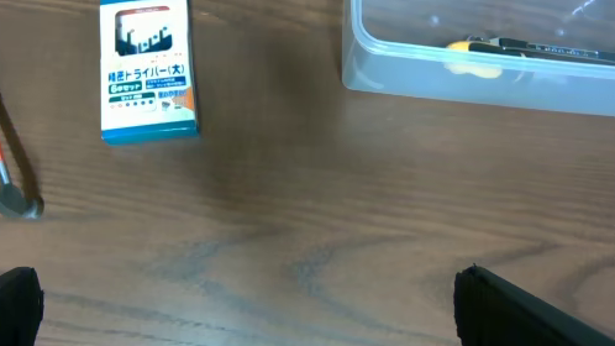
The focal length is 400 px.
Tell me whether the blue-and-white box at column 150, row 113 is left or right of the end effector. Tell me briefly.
Confirmed: left.
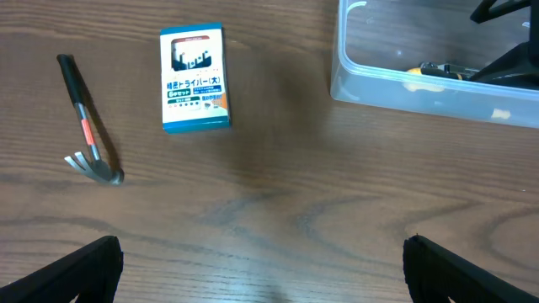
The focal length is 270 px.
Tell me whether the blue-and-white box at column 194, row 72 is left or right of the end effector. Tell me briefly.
Confirmed: left.
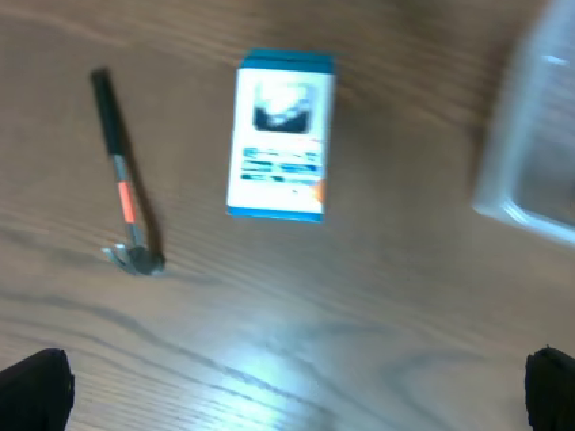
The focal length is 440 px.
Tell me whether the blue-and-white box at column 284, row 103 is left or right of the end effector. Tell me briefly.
Confirmed: left.
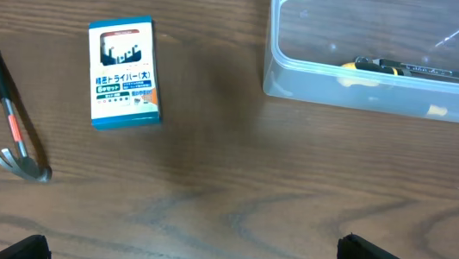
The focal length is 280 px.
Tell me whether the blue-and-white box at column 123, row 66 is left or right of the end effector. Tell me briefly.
Confirmed: left.
